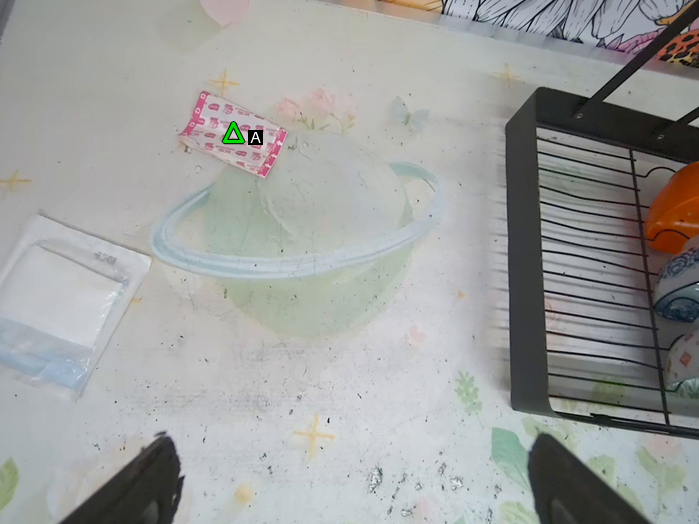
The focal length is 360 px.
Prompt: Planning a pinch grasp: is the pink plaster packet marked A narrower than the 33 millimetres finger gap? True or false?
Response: False

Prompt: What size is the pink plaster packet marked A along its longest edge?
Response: 89 millimetres

